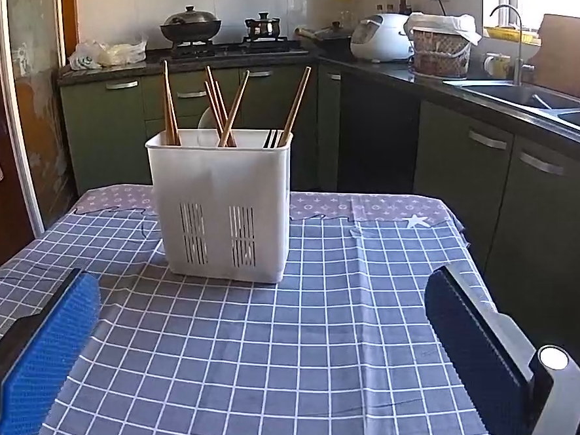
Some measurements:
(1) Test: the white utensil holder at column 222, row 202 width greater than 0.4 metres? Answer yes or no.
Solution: no
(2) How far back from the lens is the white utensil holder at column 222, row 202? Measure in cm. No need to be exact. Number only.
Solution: 40
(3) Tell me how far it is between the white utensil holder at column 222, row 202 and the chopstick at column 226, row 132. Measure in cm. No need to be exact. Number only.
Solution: 8
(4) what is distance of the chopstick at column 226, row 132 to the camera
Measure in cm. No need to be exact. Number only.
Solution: 43
